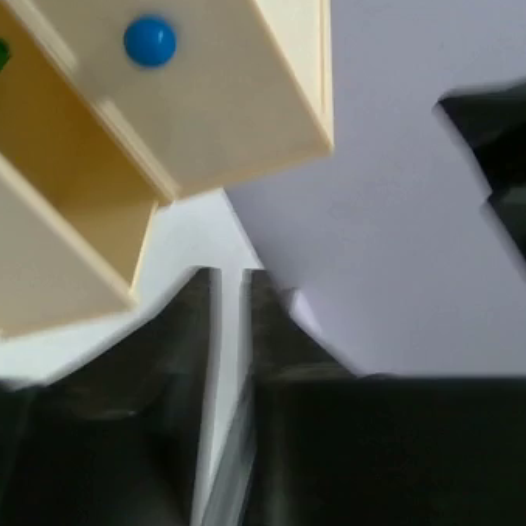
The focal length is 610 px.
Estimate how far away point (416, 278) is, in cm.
84.3
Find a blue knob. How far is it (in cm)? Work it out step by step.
Location: (151, 42)
Edges: (124, 41), (176, 41)
Size in pixels = 176 - 124 = 52 px
Real size ~ 1.8 cm
Depth = focal length * real size / size in pixels = 610 * 1.8 / 52 = 21.1 cm
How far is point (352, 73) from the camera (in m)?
0.71
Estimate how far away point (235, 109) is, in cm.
24.5
